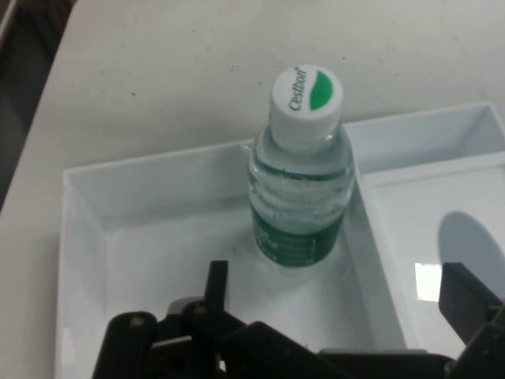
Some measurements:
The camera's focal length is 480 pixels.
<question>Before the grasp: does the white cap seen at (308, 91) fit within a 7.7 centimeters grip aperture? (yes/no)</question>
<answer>yes</answer>
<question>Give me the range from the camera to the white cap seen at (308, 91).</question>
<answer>Maybe 213 millimeters.</answer>
